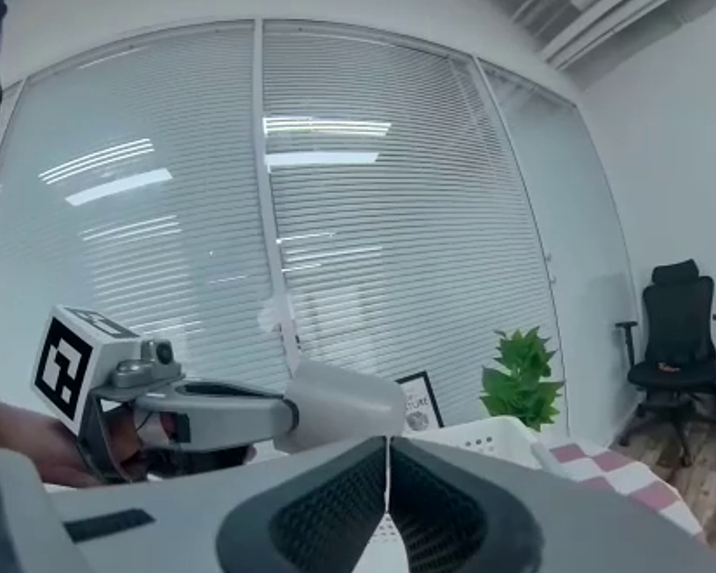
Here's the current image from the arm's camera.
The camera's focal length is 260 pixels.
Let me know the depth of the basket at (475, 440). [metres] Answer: roughly 0.316 metres
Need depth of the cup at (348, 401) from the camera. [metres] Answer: roughly 0.169 metres
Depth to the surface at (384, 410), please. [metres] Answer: roughly 0.163 metres
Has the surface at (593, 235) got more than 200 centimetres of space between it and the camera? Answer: no
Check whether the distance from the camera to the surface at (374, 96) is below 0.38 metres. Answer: no
